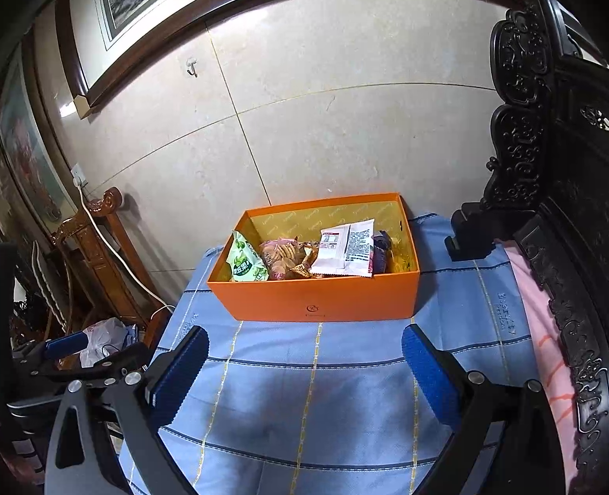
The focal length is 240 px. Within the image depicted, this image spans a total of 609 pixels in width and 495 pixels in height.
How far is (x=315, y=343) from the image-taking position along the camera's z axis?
1.232 ft

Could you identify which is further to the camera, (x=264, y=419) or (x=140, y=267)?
(x=140, y=267)

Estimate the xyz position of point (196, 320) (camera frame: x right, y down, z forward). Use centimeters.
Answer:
(-23.8, 15.8, 47.1)

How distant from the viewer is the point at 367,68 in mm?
306

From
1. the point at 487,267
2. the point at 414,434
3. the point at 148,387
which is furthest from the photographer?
the point at 487,267

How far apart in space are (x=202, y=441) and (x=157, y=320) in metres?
0.474

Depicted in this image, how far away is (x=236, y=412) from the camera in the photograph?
0.305m

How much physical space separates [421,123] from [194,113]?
1.422 ft

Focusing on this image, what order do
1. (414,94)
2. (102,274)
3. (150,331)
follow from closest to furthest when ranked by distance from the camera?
1. (414,94)
2. (150,331)
3. (102,274)

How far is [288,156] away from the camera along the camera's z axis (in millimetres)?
444

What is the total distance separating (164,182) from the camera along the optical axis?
0.522m

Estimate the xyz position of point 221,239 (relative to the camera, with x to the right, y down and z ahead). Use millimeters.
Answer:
(-225, -23, 628)

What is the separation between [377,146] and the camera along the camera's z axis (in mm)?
400

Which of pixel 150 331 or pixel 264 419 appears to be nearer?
pixel 264 419

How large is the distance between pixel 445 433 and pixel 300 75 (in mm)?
585

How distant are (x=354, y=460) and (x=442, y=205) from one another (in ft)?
1.615

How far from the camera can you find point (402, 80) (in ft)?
1.005

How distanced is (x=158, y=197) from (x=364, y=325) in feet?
1.944

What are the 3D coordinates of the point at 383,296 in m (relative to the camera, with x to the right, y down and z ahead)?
(0.114, 0.070, 0.330)

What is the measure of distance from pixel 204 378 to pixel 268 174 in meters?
0.416

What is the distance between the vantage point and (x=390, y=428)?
0.787 feet

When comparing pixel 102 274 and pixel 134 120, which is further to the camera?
pixel 102 274

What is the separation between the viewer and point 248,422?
0.290 metres
